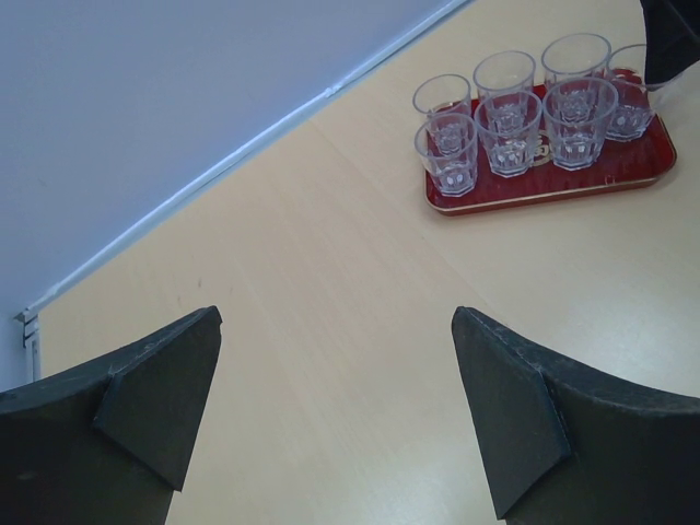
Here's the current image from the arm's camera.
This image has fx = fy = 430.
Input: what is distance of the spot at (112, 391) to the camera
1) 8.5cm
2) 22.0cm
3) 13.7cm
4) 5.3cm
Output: 1) 8.5cm
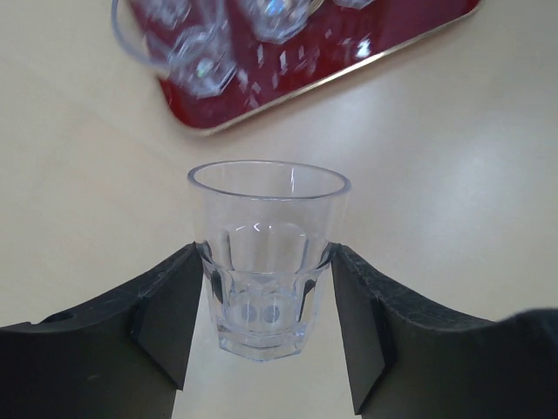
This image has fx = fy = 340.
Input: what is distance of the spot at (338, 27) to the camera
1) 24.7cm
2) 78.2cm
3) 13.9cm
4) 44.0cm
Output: 1) 24.7cm
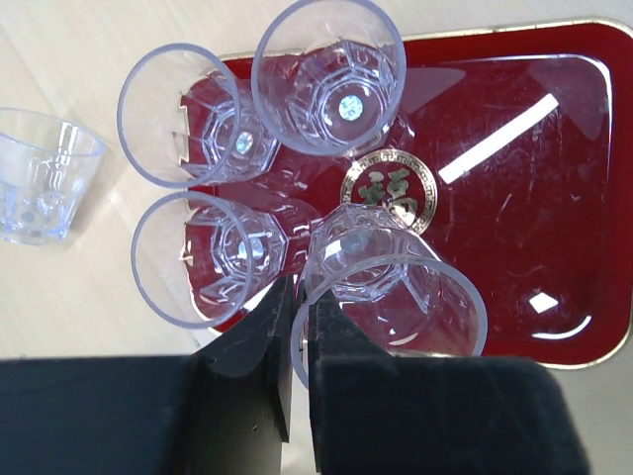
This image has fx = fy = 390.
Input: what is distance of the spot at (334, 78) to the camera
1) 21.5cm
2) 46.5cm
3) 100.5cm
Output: 1) 21.5cm
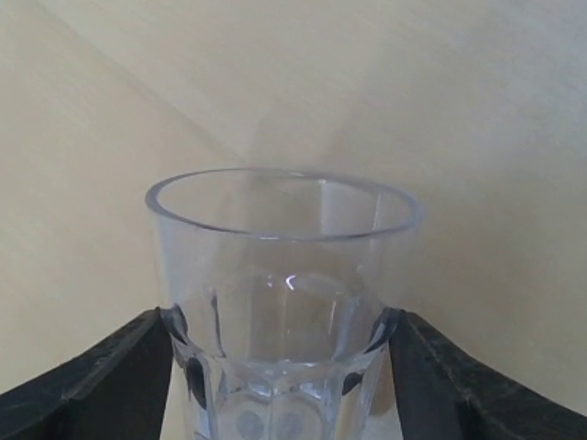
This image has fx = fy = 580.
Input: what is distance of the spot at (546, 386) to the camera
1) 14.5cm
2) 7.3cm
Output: 1) 14.5cm
